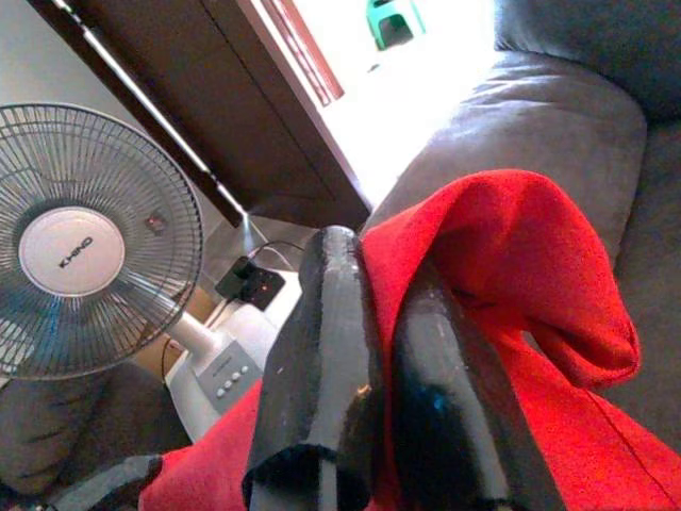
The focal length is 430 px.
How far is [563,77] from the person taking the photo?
58.5 centimetres

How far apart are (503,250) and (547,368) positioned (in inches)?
1.25

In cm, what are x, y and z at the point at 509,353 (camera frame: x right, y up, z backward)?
(3.8, -2.3, -9.4)

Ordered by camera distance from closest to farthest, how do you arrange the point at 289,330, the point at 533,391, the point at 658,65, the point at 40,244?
1. the point at 289,330
2. the point at 533,391
3. the point at 40,244
4. the point at 658,65

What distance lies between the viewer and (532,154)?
496 millimetres

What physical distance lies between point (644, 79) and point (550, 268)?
643 millimetres

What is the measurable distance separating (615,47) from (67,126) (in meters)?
0.699

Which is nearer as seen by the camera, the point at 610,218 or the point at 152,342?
the point at 610,218

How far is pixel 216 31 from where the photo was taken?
1.060 m

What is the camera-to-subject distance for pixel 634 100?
577 millimetres

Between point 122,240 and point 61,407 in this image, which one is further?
point 61,407

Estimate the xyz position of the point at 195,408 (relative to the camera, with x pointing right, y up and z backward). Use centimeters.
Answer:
(-25.6, -29.0, -77.2)

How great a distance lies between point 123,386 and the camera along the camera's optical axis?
2.737 ft

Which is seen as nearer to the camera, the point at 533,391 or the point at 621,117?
the point at 533,391

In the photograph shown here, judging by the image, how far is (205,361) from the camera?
2.647ft

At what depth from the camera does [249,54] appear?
105.2 cm

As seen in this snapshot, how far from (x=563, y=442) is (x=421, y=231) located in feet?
0.179

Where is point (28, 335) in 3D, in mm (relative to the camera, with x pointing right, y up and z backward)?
(-358, -102, -496)

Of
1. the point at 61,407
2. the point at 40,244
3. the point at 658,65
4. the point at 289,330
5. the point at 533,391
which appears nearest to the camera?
the point at 289,330

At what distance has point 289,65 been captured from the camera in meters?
1.038

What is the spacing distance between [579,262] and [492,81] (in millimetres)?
640

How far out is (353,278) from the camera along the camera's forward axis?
6.7cm
